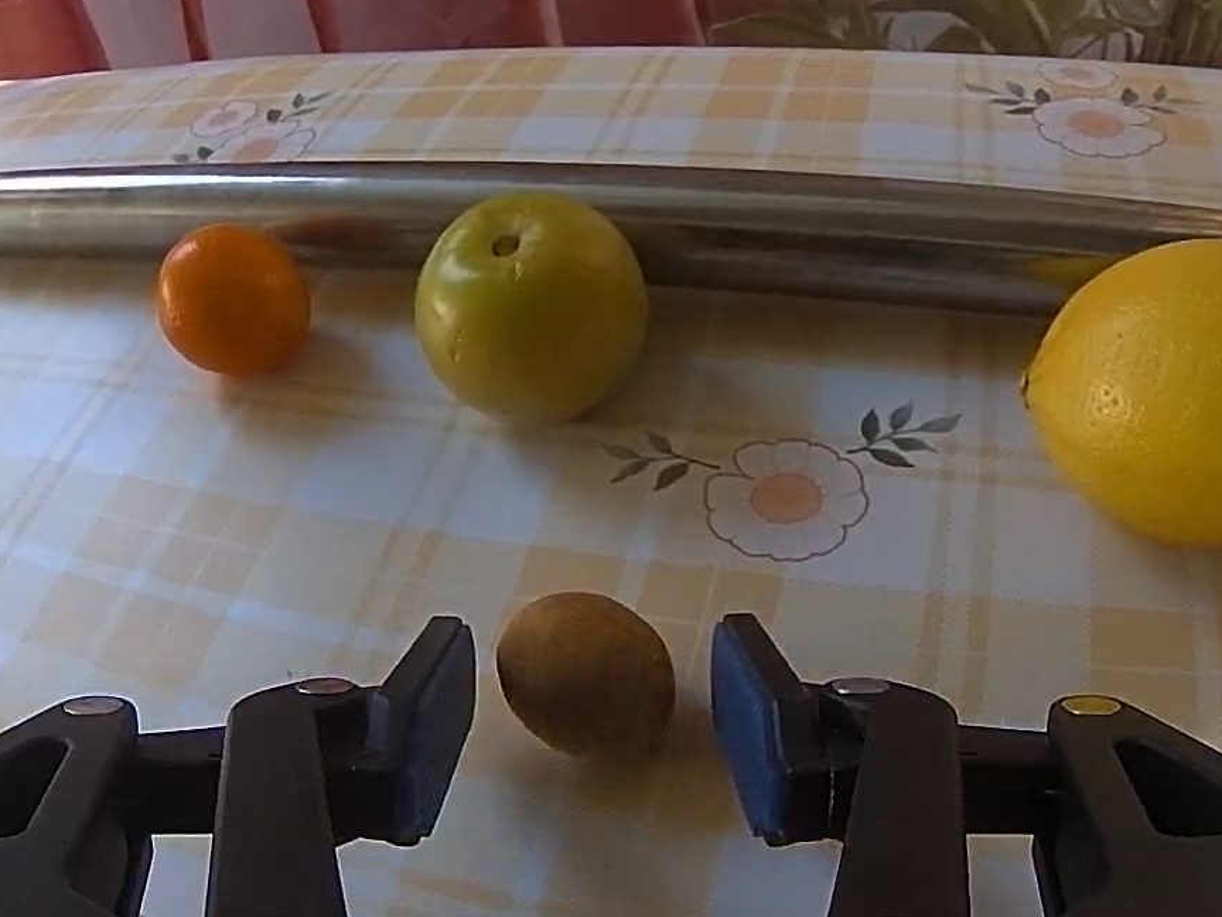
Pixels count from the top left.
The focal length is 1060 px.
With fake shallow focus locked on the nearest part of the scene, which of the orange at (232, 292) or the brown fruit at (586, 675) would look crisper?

the brown fruit

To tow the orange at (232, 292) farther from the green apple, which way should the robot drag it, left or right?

left

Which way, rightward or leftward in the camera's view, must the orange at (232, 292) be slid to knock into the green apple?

rightward

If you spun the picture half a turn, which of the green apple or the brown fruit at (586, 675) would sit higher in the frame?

the brown fruit

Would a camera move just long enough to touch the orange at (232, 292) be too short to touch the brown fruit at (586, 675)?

no

